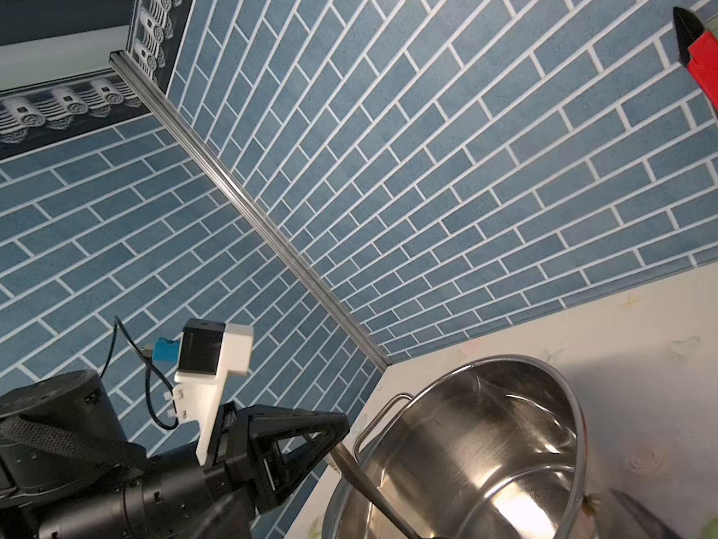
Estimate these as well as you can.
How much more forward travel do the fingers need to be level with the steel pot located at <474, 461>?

about 26.6 centimeters

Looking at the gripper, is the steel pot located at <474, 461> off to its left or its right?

right

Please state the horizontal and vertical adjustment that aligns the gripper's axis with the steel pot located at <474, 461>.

7.5 centimeters right, then 28.6 centimeters down

